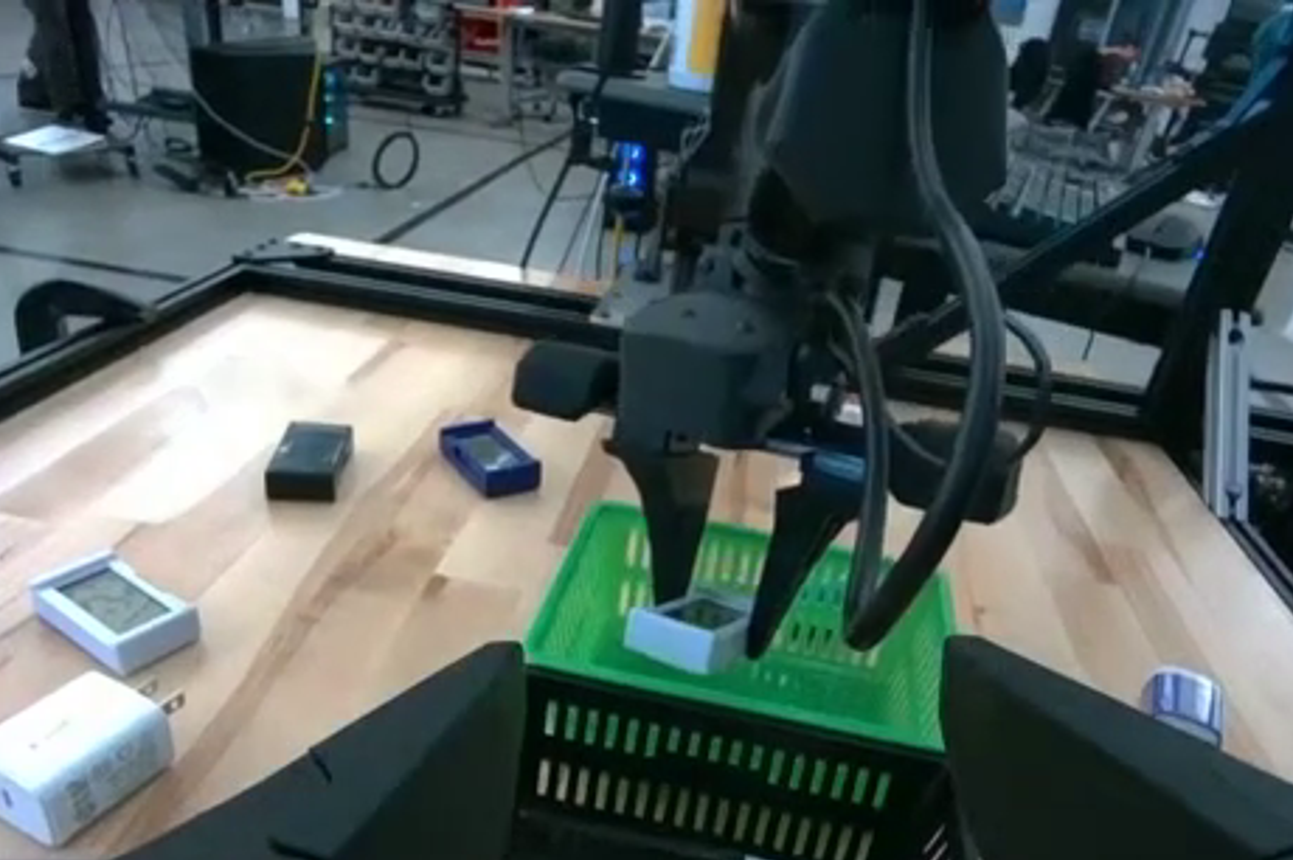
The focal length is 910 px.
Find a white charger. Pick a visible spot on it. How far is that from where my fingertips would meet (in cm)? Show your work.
Where the fingertips would meet: at (739, 673), depth ≈ 11.0 cm
White charger: at (74, 754), depth ≈ 27.7 cm
Forward = object depth − fingertip depth = 27.7 − 11.0 = 16.7 cm
Right of the fingertips ≈ -18.8 cm
Down from the fingertips ≈ 5.5 cm
Straight-line distance = √(forward² + right² + down²) = √(16.7² + (-18.8)² + 5.5²) = 25.7 cm
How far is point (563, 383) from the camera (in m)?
0.344
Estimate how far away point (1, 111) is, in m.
3.853
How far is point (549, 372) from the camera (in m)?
0.348
